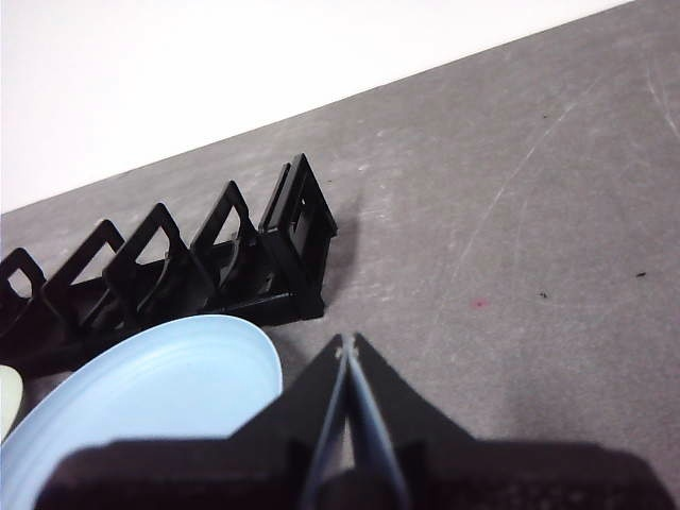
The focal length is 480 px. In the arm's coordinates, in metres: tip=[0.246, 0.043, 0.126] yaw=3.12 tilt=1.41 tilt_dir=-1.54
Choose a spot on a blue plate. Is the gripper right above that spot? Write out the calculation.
Blue plate: pixel (160, 398)
Going straight down, the gripper lands: below the image
Gap right in the image ≈ -0.167 m
Gap up in the image ≈ 0.124 m
Image right, in the arm's axes = (cos(yaw), sin(yaw)) = (cos(3.12), sin(3.12)) = (-1.000, 0.022)
Image up, in the arm's axes = (-sin(yaw), cos(yaw)) = (-0.022, -1.000)
Move = gap right × image right + gap up × image up = -0.167 × (-1.000, 0.022) + 0.124 × (-0.022, -1.000) = (0.164, -0.128) m
Target = tip + move = (0.246, 0.043) + (0.164, -0.128) = (0.410, -0.085) m
Distance to move = √(0.164² + (-0.128)²) = 0.208 m
Lined up (within 0.02 m)? 0.208 ≥ 0.02, so no
